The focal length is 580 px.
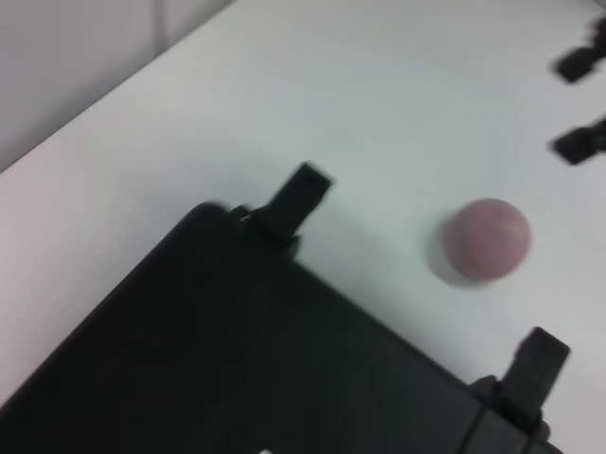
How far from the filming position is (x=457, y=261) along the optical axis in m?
0.51

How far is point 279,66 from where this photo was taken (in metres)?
0.55

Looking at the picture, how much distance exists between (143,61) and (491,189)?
1.158 feet

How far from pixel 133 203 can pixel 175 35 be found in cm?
18.9

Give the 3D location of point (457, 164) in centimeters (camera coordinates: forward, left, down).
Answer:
(54.4, -14.5, -6.5)

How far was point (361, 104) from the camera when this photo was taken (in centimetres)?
55.1

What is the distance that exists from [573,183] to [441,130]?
5.19 inches

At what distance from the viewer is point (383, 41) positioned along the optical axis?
0.57 meters

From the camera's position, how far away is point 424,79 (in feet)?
1.85

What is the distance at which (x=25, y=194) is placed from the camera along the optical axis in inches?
19.38

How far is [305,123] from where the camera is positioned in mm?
540

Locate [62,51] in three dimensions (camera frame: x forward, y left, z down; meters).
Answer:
(0.471, 0.193, -0.147)

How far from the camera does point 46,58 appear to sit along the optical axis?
46.1cm

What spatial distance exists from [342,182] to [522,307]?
0.635ft

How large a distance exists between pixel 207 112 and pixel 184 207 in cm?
9.5

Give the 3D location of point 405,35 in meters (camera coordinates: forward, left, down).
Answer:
(0.577, -0.102, -0.196)

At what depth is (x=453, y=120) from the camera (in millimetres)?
556

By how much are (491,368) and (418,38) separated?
0.32 metres
